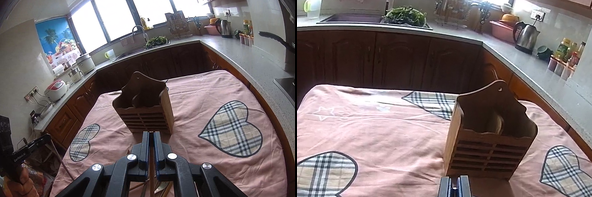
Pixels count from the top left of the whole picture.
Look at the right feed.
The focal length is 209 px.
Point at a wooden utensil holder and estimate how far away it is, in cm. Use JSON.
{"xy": [489, 140], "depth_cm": 35.4}
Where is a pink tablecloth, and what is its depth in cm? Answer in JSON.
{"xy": [374, 150], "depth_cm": 40.5}
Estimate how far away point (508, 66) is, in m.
1.068
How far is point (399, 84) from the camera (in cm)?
142.5
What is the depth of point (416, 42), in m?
1.264
